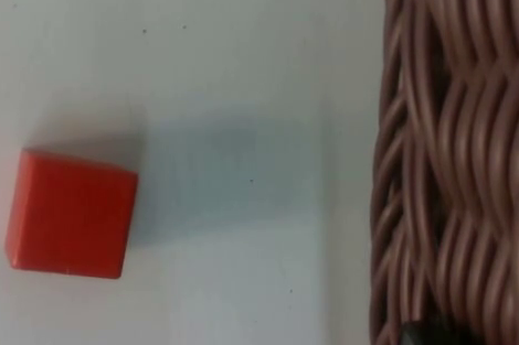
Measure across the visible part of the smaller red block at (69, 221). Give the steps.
Physical size ≈ 3.2 cm
Opposite edges: (60, 273), (81, 159)
Size in pixels = √((81 − 60)² + (273 − 159)²) = 116 px
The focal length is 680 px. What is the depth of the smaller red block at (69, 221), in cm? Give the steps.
Distance = focal length × physical size / size in pixels = 680 × 3.2 / 116 = 18.8 cm
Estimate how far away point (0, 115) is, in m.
0.19
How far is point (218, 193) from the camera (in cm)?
21.9
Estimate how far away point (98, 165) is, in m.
0.18
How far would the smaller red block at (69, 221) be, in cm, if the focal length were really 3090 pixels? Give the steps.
Distance = focal length × physical size / size in pixels = 3090 × 3.2 / 116 = 85.2 cm
